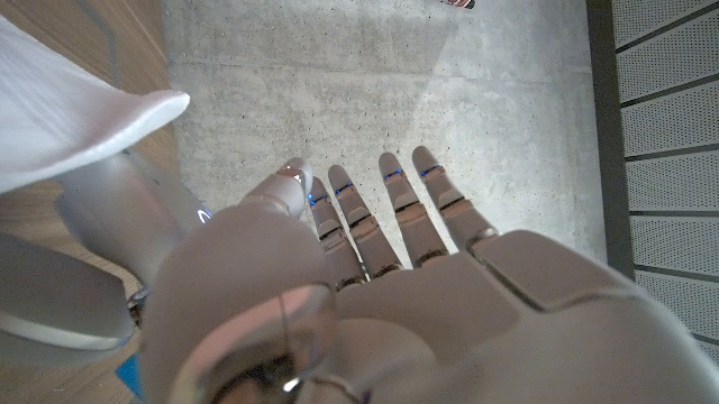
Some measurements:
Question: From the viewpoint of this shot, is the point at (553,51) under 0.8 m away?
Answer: nope

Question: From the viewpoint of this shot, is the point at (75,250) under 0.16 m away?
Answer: nope

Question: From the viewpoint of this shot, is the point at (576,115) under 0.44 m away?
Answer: nope

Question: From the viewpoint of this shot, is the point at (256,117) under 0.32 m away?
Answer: nope

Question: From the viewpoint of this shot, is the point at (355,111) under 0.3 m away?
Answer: nope

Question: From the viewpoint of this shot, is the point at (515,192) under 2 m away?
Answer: yep

